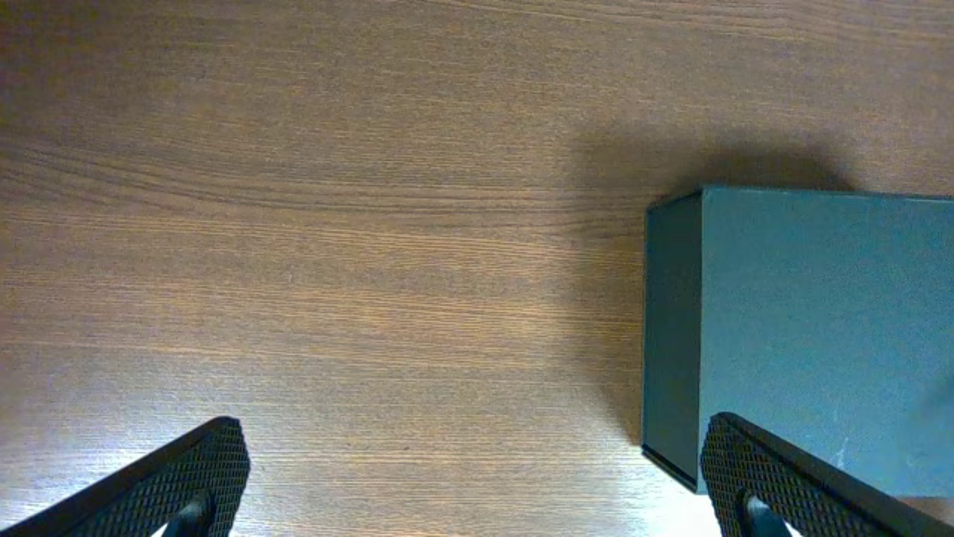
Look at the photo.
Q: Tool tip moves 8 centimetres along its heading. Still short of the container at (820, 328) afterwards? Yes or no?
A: Yes.
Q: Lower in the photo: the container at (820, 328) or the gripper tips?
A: The gripper tips.
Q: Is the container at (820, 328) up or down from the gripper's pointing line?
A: Down.
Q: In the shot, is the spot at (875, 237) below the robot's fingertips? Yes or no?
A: No.
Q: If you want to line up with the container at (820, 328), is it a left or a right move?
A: Right.
